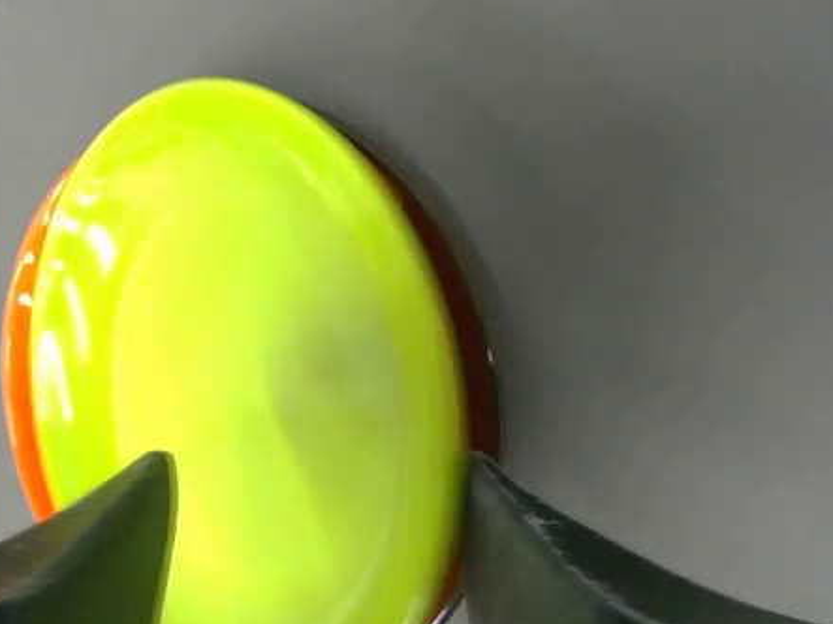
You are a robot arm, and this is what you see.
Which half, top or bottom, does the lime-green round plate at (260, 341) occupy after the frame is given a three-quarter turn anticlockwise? top
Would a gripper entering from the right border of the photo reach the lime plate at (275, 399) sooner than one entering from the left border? no
